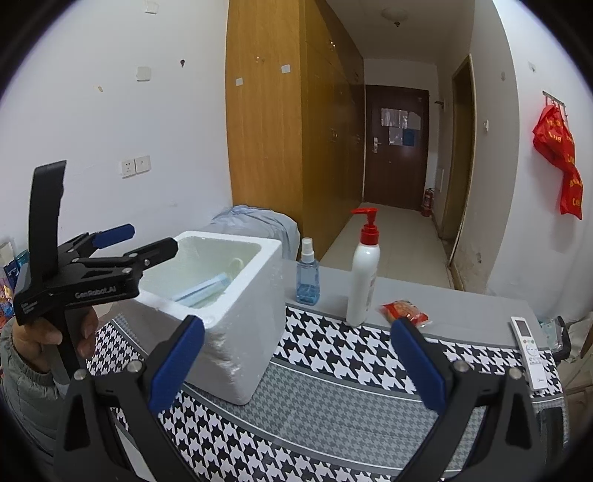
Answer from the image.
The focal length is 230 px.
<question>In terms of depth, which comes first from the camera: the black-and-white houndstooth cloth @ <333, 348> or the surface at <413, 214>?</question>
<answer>The black-and-white houndstooth cloth @ <333, 348></answer>
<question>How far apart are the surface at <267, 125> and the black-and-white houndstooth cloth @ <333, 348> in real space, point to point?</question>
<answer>4.6 feet</answer>
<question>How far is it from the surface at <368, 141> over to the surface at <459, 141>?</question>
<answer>5.5 feet</answer>
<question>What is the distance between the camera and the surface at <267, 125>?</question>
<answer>4.3 feet</answer>
